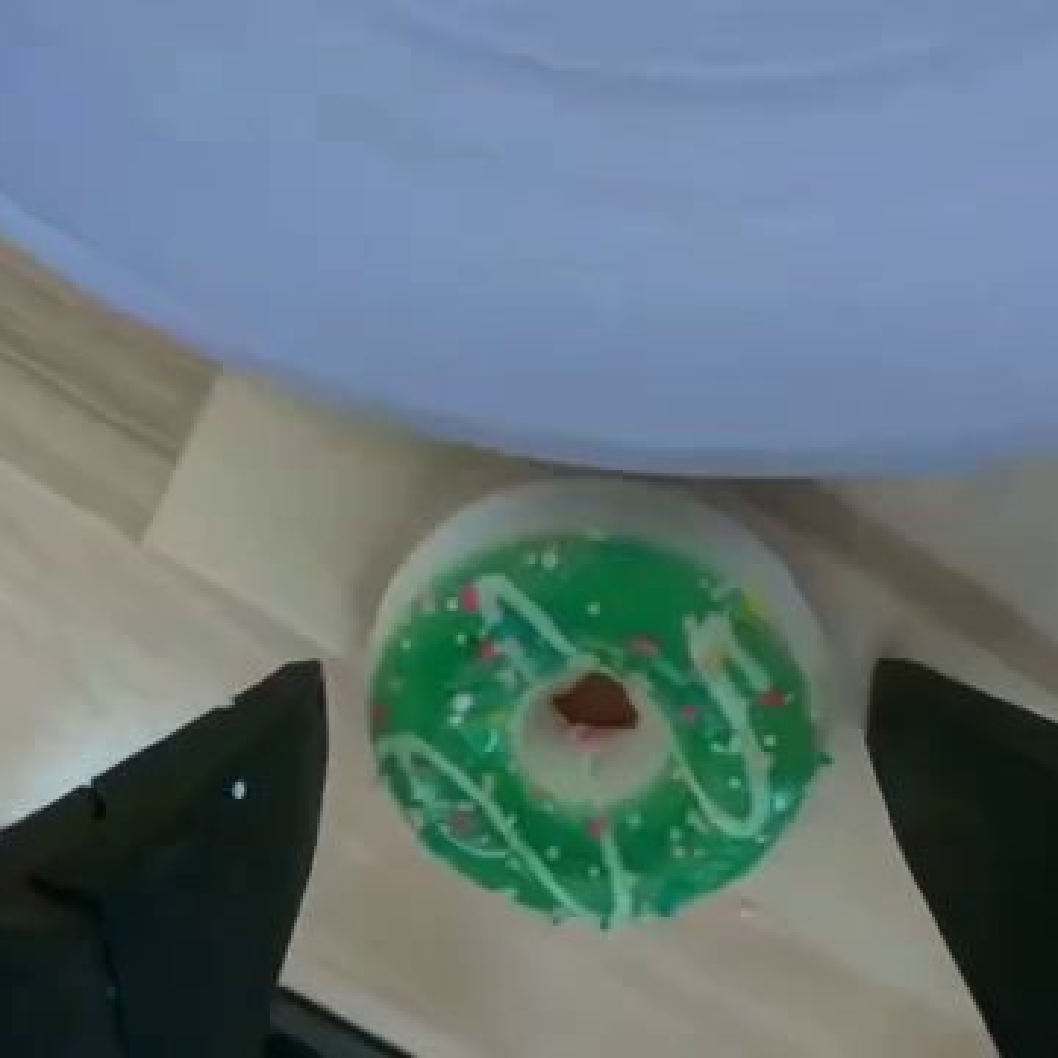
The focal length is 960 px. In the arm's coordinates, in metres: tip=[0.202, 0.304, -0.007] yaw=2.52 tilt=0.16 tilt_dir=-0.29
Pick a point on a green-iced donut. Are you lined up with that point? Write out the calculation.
Green-iced donut: pixel (606, 827)
Where the gripper would land: (599, 698)
Offset right in the picture ≈ 0.002 m
Offset up in the picture ≈ -0.006 m
Picture right, in the arm's axes = (cos(yaw), sin(yaw)) = (cos(2.52), sin(2.52)) = (-0.813, 0.582)
Picture up, in the arm's axes = (-sin(yaw), cos(yaw)) = (-0.582, -0.813)
Move = offset right · picture right + offset up · picture up = 0.002 · (-0.813, 0.582) + (-0.006) · (-0.582, -0.813) = (0.002, 0.006) m
Target = tip + move = (0.202, 0.304) + (0.002, 0.006) = (0.204, 0.310) m
Distance to move = √(0.002² + 0.006²) = 0.006 m
Lined up (within 0.02 m)? 0.006 < 0.02, so yes
